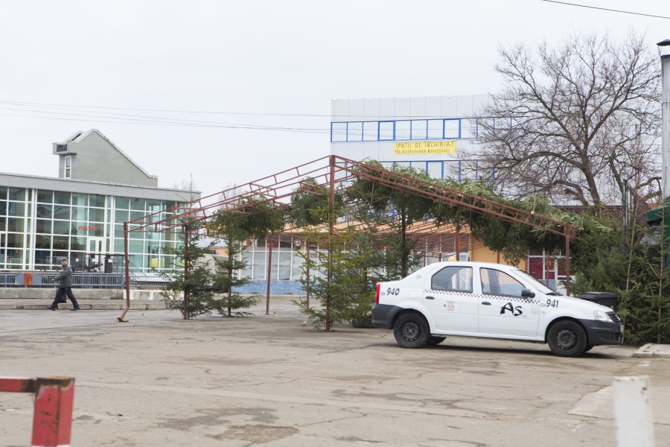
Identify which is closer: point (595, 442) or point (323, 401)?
point (595, 442)

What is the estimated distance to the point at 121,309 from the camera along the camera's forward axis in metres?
31.9

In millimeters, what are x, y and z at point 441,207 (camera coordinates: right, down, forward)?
(2781, -417, 21375)

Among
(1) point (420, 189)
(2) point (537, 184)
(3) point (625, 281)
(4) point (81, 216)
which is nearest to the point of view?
(3) point (625, 281)

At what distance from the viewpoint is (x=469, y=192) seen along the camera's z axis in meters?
20.9

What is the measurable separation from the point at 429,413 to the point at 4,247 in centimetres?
4705

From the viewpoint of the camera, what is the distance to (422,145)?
235 feet

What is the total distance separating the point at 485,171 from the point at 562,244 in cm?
1232

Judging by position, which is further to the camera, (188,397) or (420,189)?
(420,189)

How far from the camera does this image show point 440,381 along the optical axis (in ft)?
35.2

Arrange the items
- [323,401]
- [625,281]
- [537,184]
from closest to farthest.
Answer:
1. [323,401]
2. [625,281]
3. [537,184]

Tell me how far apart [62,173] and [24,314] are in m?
40.1

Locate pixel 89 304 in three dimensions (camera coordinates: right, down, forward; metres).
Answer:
(-10.16, 3.35, 34.00)

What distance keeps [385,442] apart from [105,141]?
61.7 metres

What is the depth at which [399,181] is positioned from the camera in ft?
70.5

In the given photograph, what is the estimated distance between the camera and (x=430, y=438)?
6.89m

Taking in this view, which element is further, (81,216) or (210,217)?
(81,216)

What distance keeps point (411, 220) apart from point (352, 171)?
2.66 m

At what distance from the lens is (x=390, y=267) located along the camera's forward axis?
875 inches

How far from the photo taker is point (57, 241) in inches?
2094

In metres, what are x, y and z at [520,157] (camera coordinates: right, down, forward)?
(7.22, -2.56, 31.92)

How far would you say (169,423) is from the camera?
23.9 ft

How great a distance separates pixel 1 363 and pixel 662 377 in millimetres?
9425
